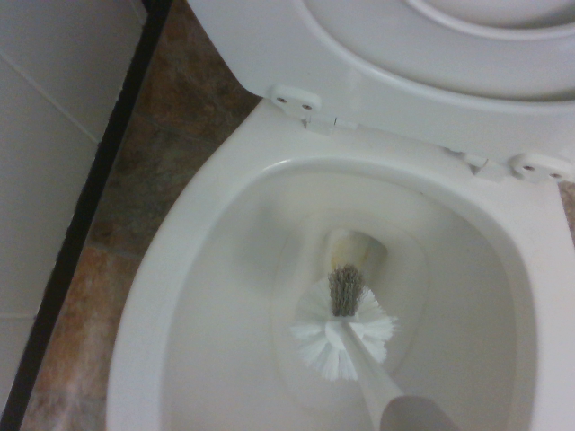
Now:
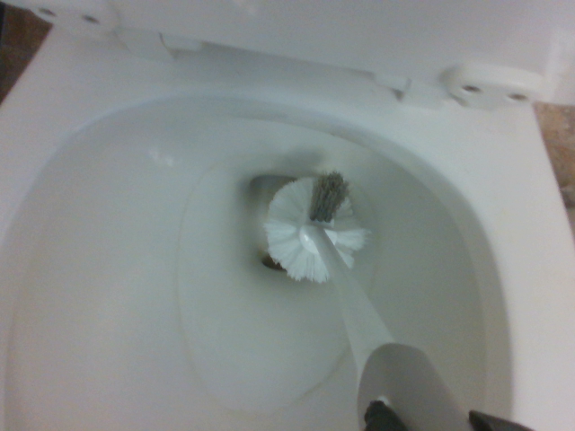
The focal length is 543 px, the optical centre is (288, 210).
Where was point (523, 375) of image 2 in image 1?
[553, 329]
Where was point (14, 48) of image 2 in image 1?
[144, 84]
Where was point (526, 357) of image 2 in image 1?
[555, 318]
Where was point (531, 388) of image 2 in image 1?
[558, 338]
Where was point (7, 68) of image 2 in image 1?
[137, 99]
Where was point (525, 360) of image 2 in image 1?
[555, 319]
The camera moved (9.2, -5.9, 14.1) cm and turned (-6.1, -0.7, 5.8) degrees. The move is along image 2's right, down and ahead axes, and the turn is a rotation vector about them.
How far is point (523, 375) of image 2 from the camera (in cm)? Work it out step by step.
Match in image 1: (553, 329)
Lens distortion: small
Without the rotation = (553, 329) rotated by (6.1, 0.7, -5.8) degrees = (565, 243)
Shift in y = 243 - 375 = -132 px
Pixels from centre = 243 - 210 = 33 px
Depth = (focal length * move down - pixels from centre * move ahead) / shift = (543 * (-5.9) - 33 * 14.1) / (-132) = (-3203.7 - 465.3) / (-132) = -3669 / (-132) = 27.8 cm
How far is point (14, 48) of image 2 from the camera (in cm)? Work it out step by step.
Match in image 1: (144, 84)
Lens distortion: small
Without the rotation = (144, 84) rotated by (6.1, 0.7, -5.8) degrees = (132, 37)
Shift in x = 132 - 14 = 118 px
Pixels from centre = 132 - 288 = -156 px
Depth = (focal length * move right - pixels from centre * move ahead) / shift = (543 * 9.2 - (-156) * 14.1) / 118 = (4995.6 - (-2199.6)) / 118 = 7195.2 / 118 = 61.0 cm
